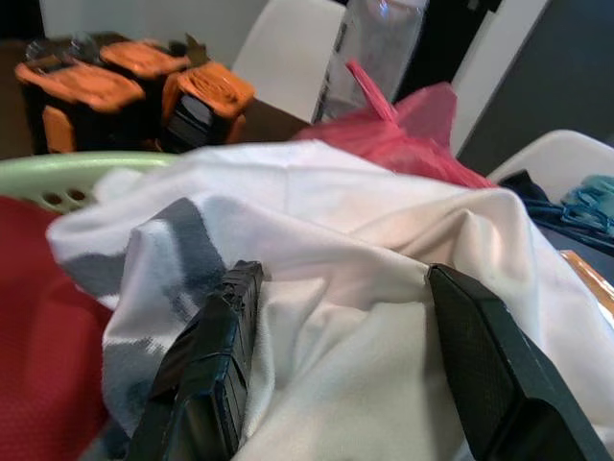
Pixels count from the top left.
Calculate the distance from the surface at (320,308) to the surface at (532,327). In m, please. About 0.055 m apart.
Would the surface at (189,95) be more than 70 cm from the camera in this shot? no
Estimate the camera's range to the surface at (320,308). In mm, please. Somewhere near 111 mm.
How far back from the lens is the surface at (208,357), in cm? Estimated at 7.3 cm.
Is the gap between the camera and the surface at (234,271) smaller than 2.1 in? no
